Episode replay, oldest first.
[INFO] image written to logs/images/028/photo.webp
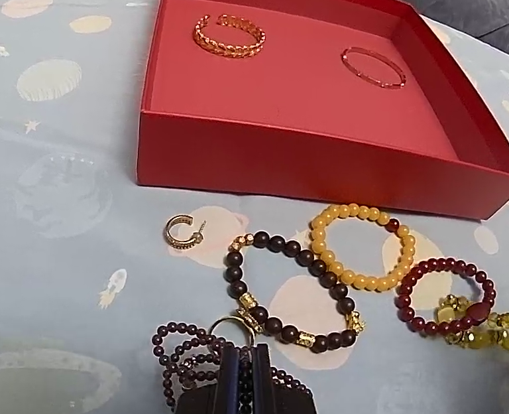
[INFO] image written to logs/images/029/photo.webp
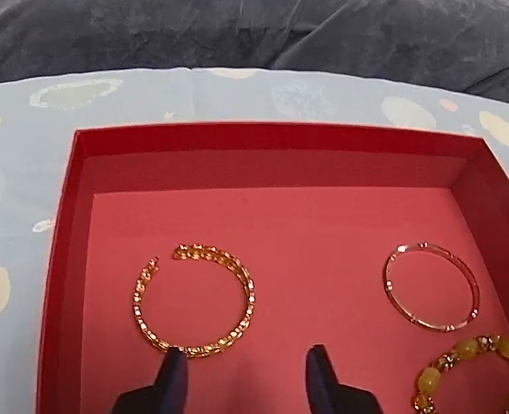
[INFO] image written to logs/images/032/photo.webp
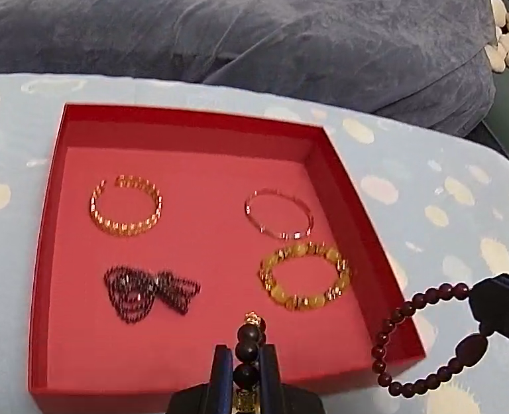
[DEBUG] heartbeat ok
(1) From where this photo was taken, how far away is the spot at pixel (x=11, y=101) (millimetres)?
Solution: 368 mm
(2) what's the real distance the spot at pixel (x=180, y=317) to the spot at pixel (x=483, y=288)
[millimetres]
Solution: 192 mm
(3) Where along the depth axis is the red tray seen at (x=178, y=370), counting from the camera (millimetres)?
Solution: 240 mm
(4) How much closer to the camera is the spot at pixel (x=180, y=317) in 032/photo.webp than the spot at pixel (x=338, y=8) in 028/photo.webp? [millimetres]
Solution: 105 mm
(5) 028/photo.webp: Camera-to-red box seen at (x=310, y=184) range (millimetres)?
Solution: 219 mm
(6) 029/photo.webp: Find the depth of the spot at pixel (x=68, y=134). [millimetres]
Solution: 258 mm
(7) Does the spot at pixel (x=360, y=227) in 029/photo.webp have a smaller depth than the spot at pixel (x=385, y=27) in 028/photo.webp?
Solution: yes
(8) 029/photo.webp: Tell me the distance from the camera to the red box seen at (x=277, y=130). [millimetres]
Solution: 212 mm
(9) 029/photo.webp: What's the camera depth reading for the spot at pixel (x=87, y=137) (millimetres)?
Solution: 193 mm
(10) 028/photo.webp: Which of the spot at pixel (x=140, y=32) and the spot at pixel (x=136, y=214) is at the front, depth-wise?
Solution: the spot at pixel (x=136, y=214)
